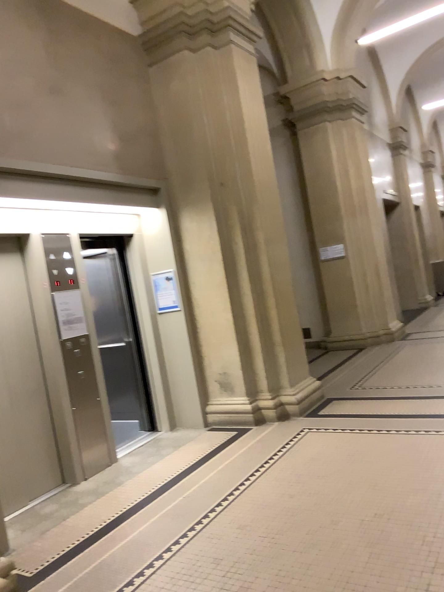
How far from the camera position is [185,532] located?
300cm

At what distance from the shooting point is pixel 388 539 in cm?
257

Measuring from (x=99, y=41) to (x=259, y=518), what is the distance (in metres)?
4.36

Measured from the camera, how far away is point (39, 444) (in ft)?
13.5

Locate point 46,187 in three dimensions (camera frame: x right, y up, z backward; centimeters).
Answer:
(-142, 83, -400)

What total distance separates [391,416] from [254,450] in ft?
4.30

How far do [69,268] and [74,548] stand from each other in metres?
2.35

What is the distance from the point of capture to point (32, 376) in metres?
4.19

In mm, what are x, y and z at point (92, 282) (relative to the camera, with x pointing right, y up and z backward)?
(-1241, 72, -4746)

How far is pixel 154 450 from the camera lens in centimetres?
466

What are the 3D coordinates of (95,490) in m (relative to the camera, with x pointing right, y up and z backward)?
(-1.02, -1.63, -3.98)

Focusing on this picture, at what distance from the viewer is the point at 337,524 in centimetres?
279

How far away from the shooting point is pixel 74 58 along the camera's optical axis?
436 cm

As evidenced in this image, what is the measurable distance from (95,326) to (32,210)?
4.07ft

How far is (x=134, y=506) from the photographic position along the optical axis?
3.50 meters

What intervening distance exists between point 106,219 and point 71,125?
0.98 m

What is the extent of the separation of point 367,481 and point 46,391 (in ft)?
8.91

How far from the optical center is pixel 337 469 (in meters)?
3.54
